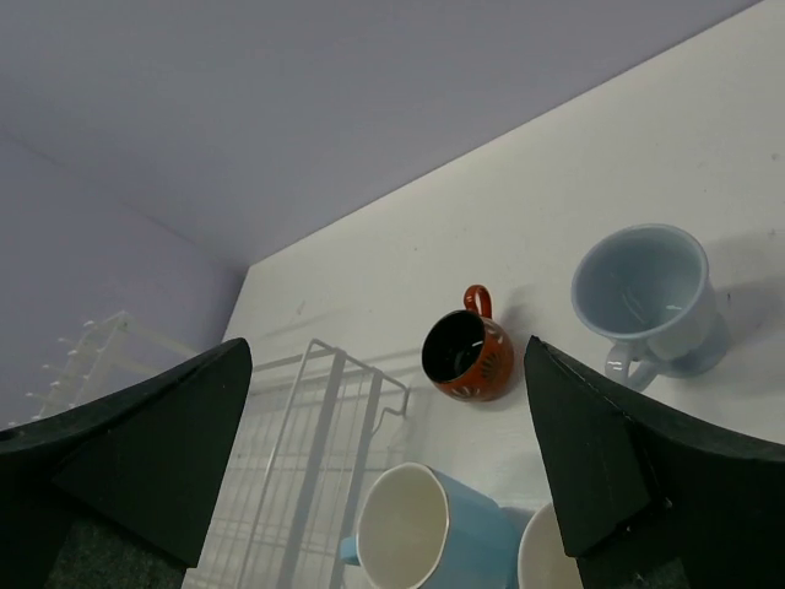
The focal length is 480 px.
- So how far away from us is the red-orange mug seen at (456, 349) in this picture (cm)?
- About 48.5 centimetres.
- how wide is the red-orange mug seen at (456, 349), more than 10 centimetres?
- no
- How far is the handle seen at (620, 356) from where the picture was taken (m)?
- Somewhere near 0.305 metres.
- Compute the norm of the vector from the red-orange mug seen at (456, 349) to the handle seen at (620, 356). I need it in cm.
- They're about 19.9 centimetres apart.
